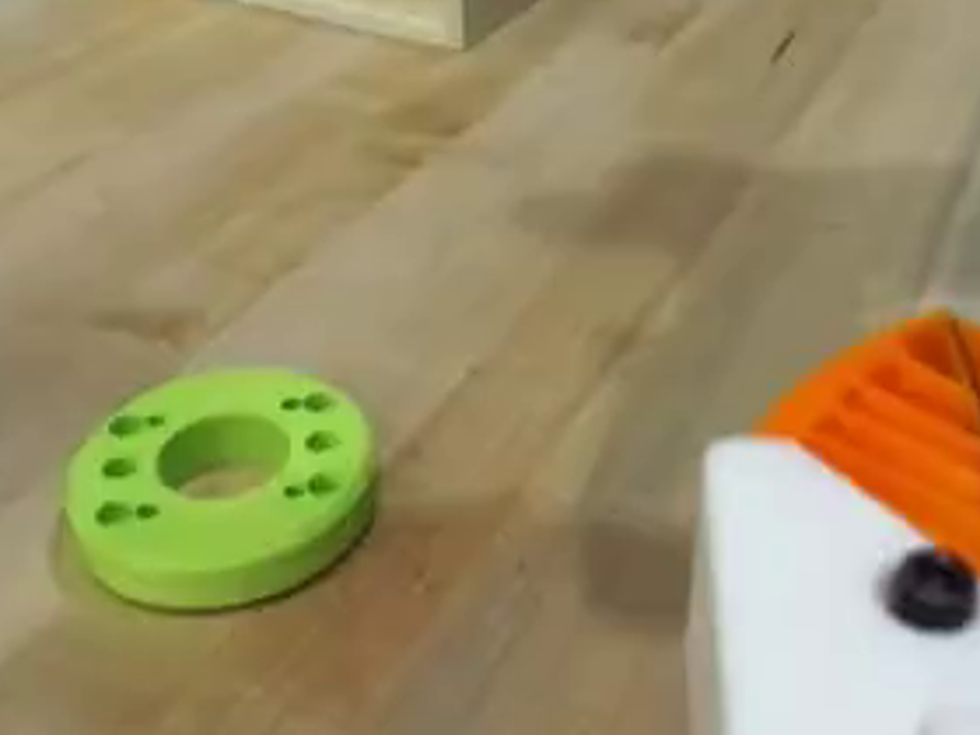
### Depth to the green disc at (222, 470), please.
395 mm

### Let me know whether the green disc at (222, 470) exceeds 40 mm in width. Reply YES or NO.
YES

### What's the z-distance of the dark screw at (929, 582) from the camera?
115 mm

